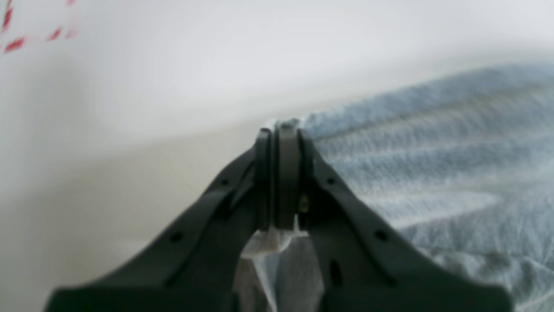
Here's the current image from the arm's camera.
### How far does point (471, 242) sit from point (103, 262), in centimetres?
That's roughly 26.3 cm.

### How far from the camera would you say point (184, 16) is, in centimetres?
Maybe 19.1 cm.

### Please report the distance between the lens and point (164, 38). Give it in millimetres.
Looks like 189 mm.

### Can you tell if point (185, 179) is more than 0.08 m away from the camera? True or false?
True

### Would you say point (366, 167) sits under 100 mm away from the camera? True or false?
False

